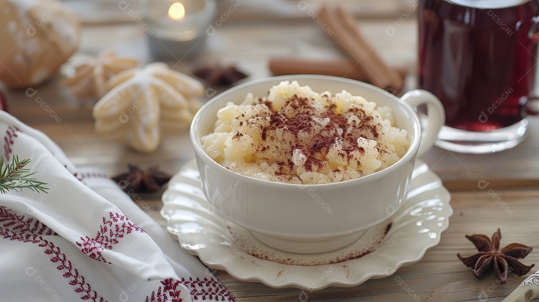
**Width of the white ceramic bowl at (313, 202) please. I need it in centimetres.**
Just about 11.2 centimetres.

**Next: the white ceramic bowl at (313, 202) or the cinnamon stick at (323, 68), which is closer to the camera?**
Should be the white ceramic bowl.

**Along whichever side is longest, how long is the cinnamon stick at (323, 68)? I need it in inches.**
It comes to about 4.0 inches.

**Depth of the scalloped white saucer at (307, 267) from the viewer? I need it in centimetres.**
The depth is 40.5 centimetres.

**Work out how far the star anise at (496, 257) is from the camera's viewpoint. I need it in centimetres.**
It's about 41.2 centimetres away.

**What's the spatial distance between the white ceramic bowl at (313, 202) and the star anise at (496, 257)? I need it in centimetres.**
I get 10.0 centimetres.

